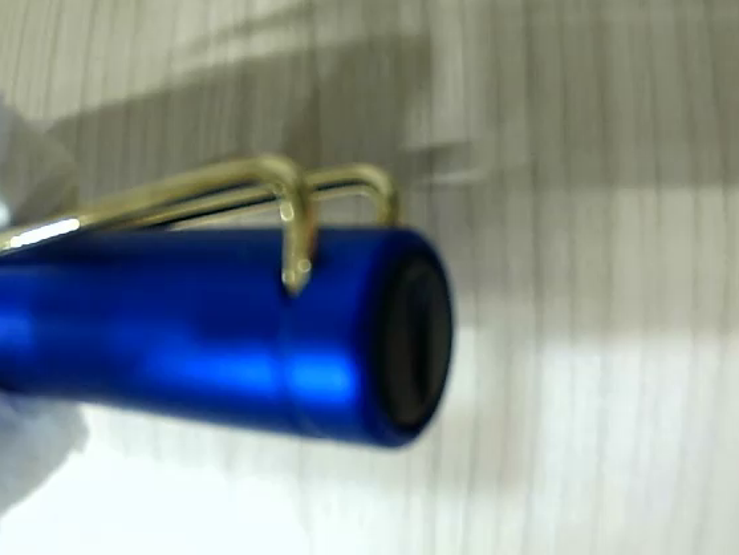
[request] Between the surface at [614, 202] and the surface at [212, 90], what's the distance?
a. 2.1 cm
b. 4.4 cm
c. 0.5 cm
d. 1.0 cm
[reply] b
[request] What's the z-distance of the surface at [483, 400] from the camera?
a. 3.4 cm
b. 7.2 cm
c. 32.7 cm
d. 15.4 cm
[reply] b
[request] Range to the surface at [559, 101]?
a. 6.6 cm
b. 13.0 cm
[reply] a
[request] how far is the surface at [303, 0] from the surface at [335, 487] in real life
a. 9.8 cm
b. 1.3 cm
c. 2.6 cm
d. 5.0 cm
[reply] d
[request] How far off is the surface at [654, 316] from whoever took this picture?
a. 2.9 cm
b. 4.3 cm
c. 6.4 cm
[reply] c
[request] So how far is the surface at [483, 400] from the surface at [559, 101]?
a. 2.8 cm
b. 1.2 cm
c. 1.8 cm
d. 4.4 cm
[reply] a
